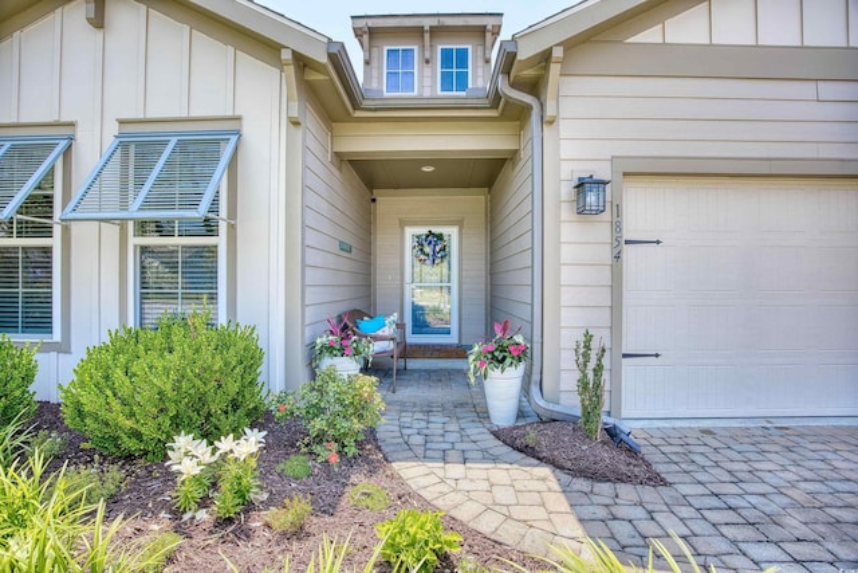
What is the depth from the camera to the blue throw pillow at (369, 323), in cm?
495.7
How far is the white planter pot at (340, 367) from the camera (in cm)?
405.5
